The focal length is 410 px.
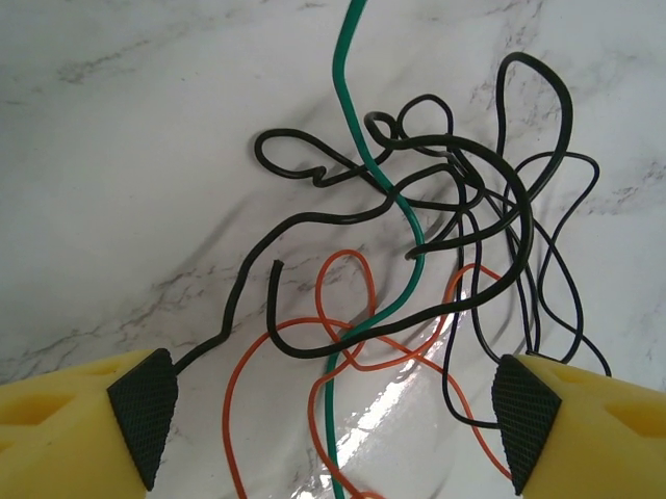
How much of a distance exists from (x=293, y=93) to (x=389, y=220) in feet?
0.20

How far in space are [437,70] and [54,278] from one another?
0.16 metres

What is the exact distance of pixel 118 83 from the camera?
134 mm

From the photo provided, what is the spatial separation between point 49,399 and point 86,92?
10.2cm

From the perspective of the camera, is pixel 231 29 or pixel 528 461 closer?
pixel 528 461

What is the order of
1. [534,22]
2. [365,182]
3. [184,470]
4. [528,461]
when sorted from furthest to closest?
1. [534,22]
2. [365,182]
3. [184,470]
4. [528,461]

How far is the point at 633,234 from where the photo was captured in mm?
186

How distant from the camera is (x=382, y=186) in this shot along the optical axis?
15.3 centimetres

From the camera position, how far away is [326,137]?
151 millimetres

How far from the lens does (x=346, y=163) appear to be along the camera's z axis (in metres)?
0.15

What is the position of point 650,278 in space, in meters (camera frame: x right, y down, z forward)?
(0.148, 0.014, 0.186)

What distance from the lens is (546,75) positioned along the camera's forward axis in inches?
6.93

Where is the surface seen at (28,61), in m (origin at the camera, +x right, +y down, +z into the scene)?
(-0.096, -0.059, 0.127)

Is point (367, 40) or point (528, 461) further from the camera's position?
point (367, 40)

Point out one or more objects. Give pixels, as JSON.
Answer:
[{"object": "green cable", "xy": [367, 158]}, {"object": "orange cable", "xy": [318, 293]}]

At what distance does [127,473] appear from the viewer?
7.6 cm

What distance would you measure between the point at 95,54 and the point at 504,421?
0.530 ft

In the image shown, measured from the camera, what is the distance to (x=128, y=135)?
0.13 meters
